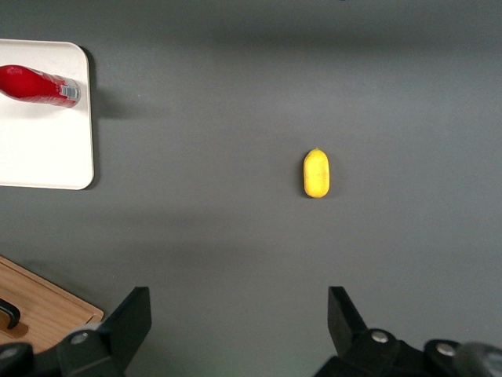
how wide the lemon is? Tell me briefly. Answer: Close to 4.8 cm.
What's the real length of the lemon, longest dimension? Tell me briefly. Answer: It's 8.8 cm long.
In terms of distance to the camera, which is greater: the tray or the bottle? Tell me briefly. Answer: It's the tray.
